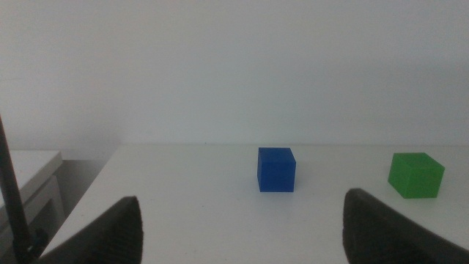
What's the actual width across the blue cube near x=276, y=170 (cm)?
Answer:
5.6 centimeters
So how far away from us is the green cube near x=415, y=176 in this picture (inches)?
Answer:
18.6 inches
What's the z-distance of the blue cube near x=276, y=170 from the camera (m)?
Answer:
0.485 meters
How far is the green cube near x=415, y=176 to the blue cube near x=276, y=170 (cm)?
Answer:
19.5 centimeters
